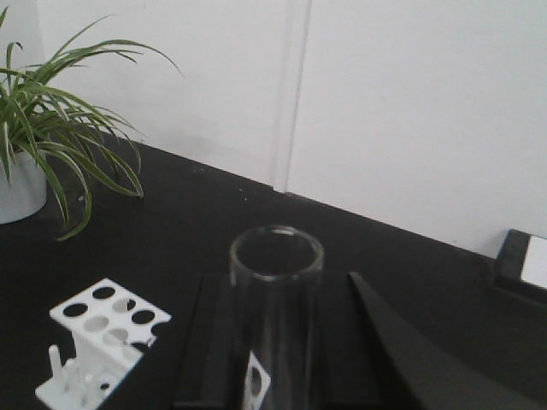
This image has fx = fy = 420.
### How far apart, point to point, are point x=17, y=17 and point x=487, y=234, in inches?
Roughly 46.6in

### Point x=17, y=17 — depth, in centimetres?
Roughly 106.2cm

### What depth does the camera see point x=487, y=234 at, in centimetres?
Roughly 76.0cm

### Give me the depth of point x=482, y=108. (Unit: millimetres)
Roughly 687mm

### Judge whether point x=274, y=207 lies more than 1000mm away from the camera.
No

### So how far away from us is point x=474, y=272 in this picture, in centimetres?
Roughly 72.7cm

